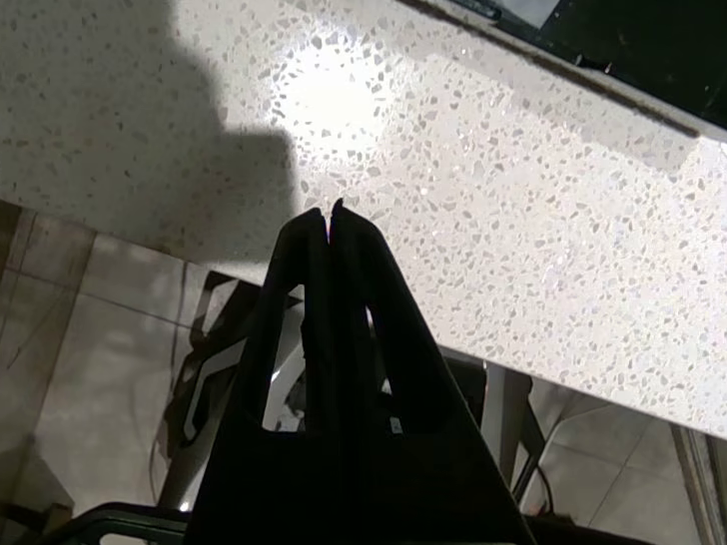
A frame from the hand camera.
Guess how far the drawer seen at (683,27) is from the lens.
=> 11.4 in
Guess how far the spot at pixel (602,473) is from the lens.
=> 61.4 in
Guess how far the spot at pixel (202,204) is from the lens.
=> 10.9 in
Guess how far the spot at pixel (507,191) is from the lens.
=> 12.0 in
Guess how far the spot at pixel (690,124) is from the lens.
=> 11.1 in
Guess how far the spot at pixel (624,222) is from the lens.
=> 12.6 in
